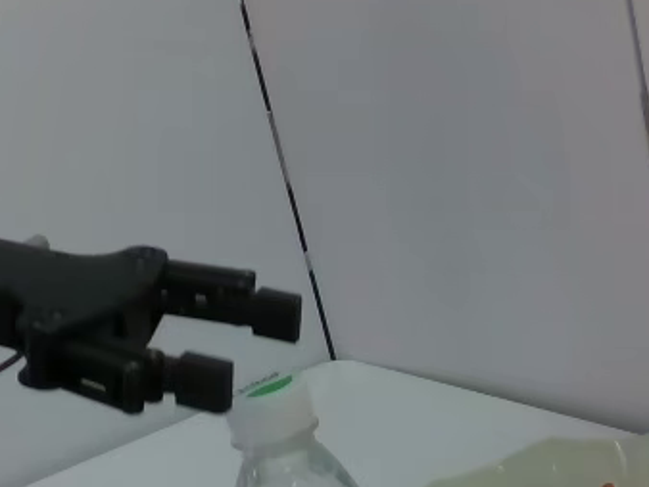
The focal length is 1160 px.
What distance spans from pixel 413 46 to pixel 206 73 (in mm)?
218

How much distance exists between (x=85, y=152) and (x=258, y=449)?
0.556 metres

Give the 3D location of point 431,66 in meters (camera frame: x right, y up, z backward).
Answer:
(0.072, 0.120, -0.805)

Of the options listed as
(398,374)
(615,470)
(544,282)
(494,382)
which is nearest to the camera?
(615,470)

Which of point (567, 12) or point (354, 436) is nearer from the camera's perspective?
point (567, 12)

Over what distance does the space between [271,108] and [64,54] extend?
18.3 cm

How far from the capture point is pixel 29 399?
36.07 inches

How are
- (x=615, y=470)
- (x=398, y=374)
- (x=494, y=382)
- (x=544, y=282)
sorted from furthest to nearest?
(x=398, y=374) > (x=494, y=382) > (x=544, y=282) > (x=615, y=470)

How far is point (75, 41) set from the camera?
2.986 feet

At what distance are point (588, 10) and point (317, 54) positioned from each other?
0.922ft

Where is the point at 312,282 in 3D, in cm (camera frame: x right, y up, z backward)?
(-1.1, -3.5, -102.7)

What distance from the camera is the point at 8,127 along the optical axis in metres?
0.891

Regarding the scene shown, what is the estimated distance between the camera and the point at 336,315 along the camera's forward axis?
1.016 meters

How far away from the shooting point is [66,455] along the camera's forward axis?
934mm

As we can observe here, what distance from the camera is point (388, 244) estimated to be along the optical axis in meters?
0.916

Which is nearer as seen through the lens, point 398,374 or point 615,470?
point 615,470

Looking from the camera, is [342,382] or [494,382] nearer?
[494,382]

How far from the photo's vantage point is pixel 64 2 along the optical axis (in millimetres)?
904

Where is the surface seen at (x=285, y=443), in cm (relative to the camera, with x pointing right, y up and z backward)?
(-1.4, -7.2, -41.0)

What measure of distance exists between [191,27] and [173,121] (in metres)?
0.077

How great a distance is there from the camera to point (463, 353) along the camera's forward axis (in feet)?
2.891

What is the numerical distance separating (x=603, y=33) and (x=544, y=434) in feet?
0.851

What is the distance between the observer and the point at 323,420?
34.89 inches
